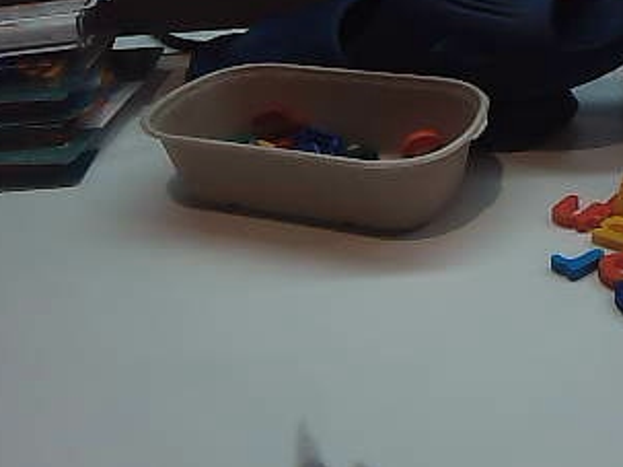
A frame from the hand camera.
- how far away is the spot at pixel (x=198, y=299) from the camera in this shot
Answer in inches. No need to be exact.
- around 18 inches
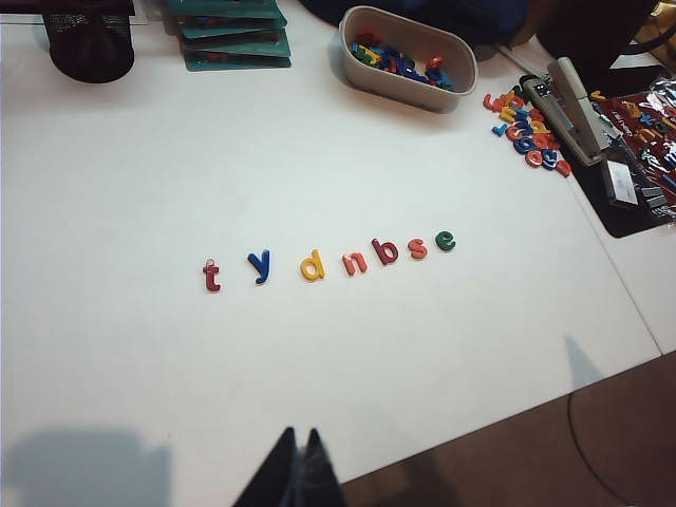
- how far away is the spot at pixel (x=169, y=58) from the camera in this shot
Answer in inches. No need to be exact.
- around 22 inches
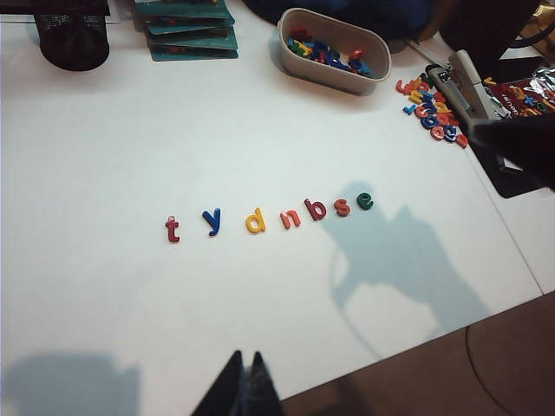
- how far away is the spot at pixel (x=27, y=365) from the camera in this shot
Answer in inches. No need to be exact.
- around 15 inches
